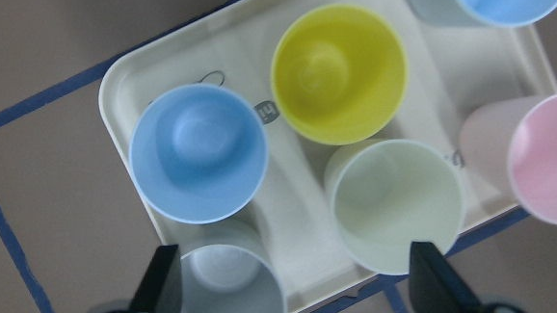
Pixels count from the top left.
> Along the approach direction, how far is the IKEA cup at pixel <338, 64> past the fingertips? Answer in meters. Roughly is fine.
Roughly 0.15 meters ahead of the tips.
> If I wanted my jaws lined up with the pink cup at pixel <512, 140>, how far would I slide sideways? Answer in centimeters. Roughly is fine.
Close to 13 centimeters right.
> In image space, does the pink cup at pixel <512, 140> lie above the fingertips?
Yes.
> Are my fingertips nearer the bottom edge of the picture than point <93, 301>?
No.
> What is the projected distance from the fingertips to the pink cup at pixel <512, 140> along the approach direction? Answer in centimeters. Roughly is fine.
About 10 centimeters.
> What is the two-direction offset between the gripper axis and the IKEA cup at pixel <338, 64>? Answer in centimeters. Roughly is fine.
Move 4 centimeters right and 6 centimeters up.
